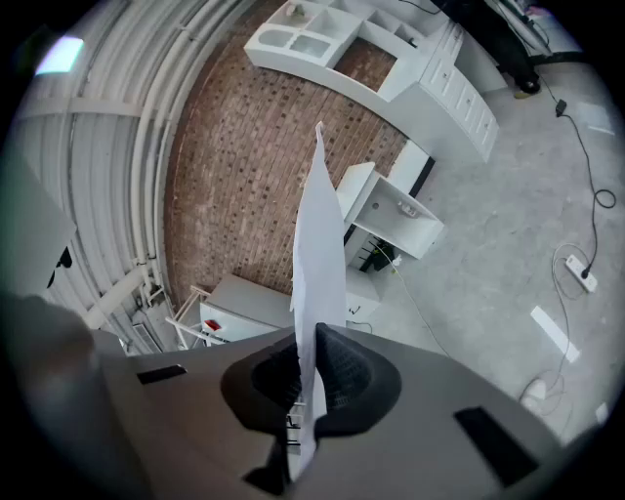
depth to the point at x=400, y=319: 1.07 metres.
distance from camera to the point at x=356, y=318: 1.44 metres.
camera-to-point at x=386, y=315 distance: 1.23 metres.
